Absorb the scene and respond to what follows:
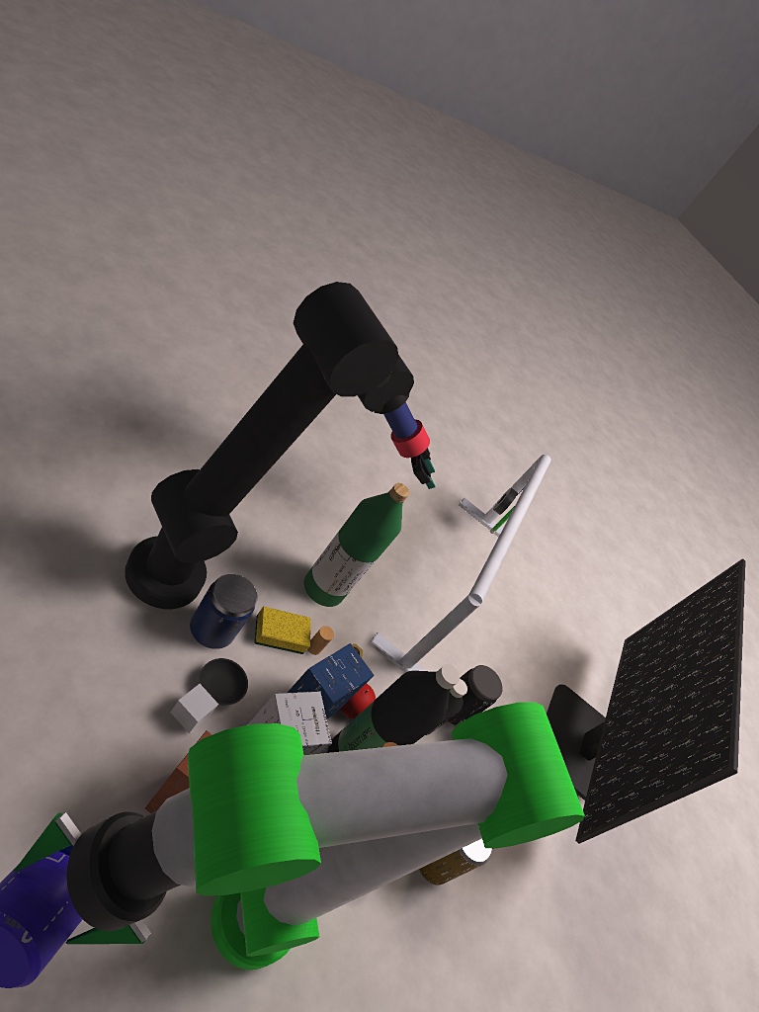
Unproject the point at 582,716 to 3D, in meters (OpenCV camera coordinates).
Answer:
(0.434, 0.451, 1.474)

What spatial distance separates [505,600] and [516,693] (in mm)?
239

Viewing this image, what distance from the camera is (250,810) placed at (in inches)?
19.14

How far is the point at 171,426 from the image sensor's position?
4.710 ft

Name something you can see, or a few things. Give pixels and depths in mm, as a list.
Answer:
- jar (35, 918): 566 mm
- bowl (224, 681): 1132 mm

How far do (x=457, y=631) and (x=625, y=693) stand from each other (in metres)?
0.36

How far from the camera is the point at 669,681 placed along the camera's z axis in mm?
1275

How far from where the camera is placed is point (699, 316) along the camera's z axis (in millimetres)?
3992

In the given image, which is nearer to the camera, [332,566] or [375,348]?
[375,348]

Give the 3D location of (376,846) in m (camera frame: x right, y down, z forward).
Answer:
(-0.004, 0.344, 0.698)

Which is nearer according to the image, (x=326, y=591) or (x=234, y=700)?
(x=234, y=700)

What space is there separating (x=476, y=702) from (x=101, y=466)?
814 mm

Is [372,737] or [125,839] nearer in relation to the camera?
[125,839]

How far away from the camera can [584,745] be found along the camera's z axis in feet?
4.62

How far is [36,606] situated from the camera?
106.2cm

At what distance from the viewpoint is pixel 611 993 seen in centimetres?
112.4

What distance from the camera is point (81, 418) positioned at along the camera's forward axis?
133.4cm

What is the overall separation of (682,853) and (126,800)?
1.09 m
